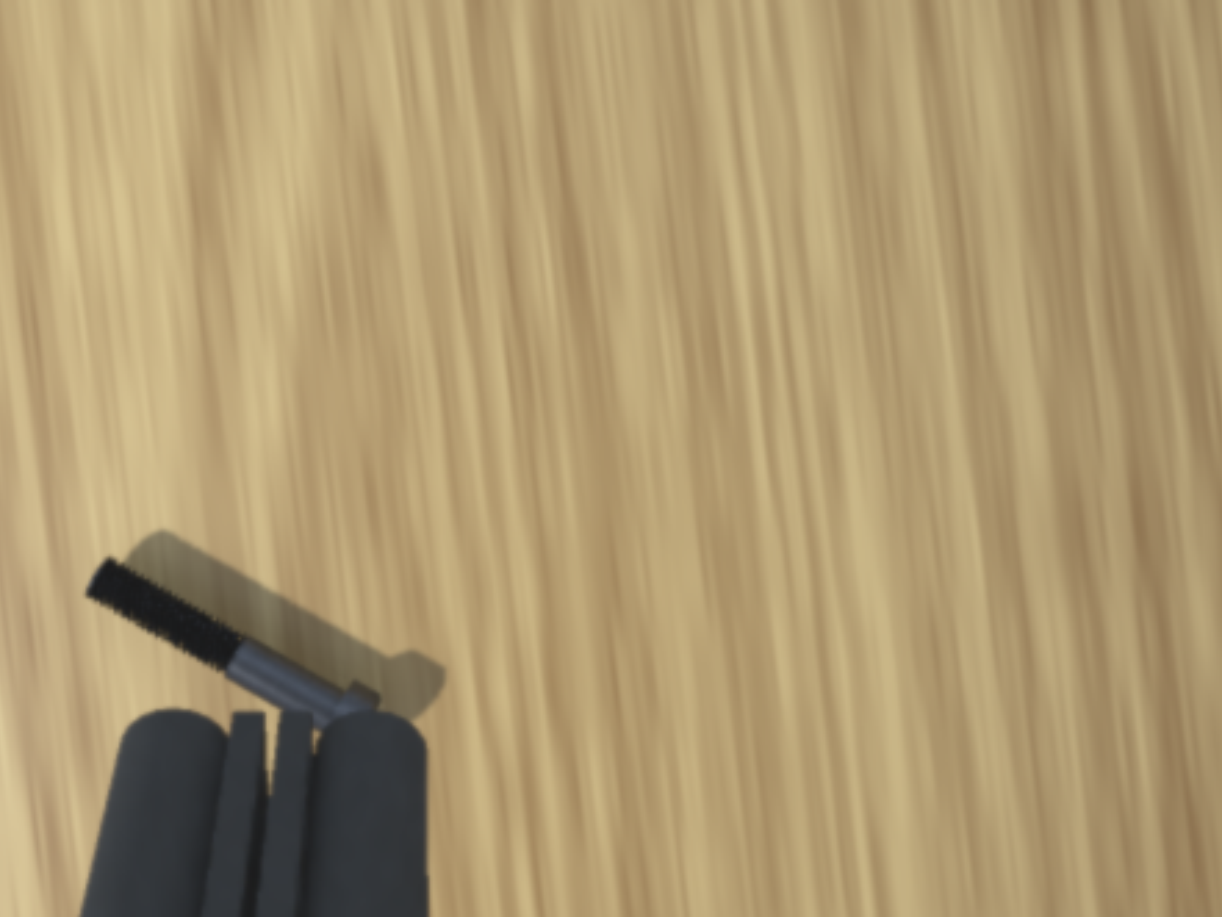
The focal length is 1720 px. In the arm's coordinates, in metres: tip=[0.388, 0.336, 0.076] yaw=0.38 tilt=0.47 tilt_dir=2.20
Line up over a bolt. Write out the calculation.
Bolt: pixel (225, 646)
Spot straight below the gripper: (465, 514)
Offset right in the picture: about -0.037 m
Offset up in the picture: about -0.021 m
Picture right, in the arm's axes = (cos(yaw), sin(yaw)) = (cos(0.38), sin(0.38)) = (0.929, 0.371)
Picture up, in the arm's axes = (-sin(yaw), cos(yaw)) = (-0.371, 0.929)
Move = offset right * picture right + offset up * picture up = -0.037 * (0.929, 0.371) + (-0.021) * (-0.371, 0.929) = (-0.027, -0.033) m
Goal = tip + move = (0.388, 0.336) + (-0.027, -0.033) = (0.361, 0.303) m
Distance to move = sqrt((-0.027)^2 + (-0.033)^2) = 0.043 m
Lined up before the move (within 0.02 m)? 0.043 >= 0.02, so no
